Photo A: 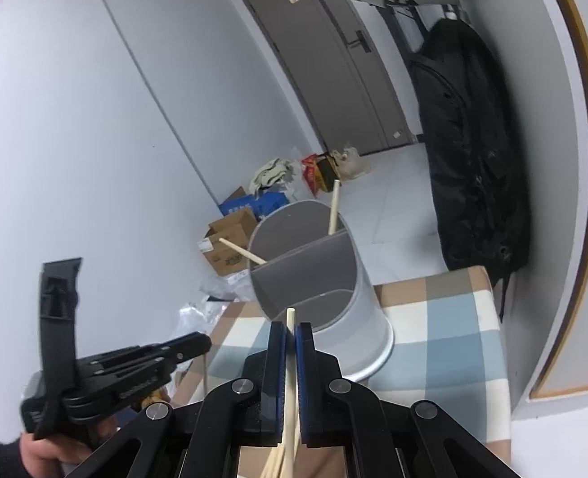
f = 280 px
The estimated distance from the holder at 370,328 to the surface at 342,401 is 19.8 centimetres.
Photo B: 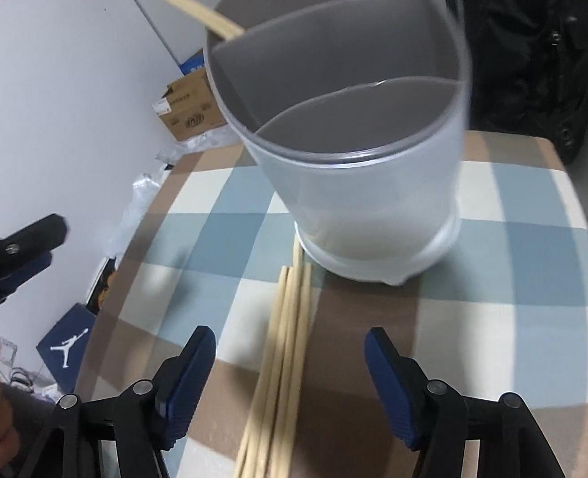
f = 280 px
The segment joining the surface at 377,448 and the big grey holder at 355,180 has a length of 13.4 centimetres.
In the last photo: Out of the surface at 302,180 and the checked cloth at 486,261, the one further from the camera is the checked cloth at 486,261.
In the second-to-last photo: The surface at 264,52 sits 217.8 centimetres from the camera.
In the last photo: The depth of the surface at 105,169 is 83.6 centimetres.
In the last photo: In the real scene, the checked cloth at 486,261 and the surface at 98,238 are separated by 109.7 centimetres, point to point.
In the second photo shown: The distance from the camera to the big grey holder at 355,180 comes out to 9.8 centimetres.
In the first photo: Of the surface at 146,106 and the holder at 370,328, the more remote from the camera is the surface at 146,106.
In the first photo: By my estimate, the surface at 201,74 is 152.5 centimetres from the camera.
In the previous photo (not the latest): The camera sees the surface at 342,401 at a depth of 7.3 centimetres.
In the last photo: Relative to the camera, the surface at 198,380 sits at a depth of 8.5 centimetres.
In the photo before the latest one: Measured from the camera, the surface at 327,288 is 29.2 centimetres away.
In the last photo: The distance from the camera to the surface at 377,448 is 11.1 centimetres.
